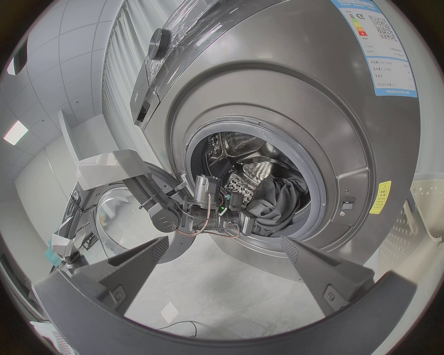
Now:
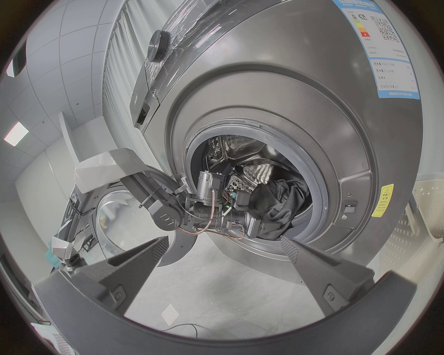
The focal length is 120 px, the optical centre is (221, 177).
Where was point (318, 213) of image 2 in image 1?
[316, 210]
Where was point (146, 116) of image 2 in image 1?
[147, 114]
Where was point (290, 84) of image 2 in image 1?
[289, 82]
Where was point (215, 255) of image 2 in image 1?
[214, 253]
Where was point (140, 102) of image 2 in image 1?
[140, 100]
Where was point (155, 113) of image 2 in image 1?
[155, 110]
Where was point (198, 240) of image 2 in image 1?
[197, 238]
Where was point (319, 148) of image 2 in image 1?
[317, 145]
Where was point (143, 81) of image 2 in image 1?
[143, 79]
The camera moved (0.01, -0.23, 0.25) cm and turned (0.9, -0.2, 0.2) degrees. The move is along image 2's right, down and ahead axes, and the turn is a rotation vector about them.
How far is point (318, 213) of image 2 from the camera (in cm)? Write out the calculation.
In image 1: (316, 210)
Lens distortion: too large to triangulate
Depth ~ 14.9 cm
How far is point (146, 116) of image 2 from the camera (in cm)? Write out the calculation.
In image 1: (147, 114)
Lens distortion: too large to triangulate
Depth ~ 26.6 cm
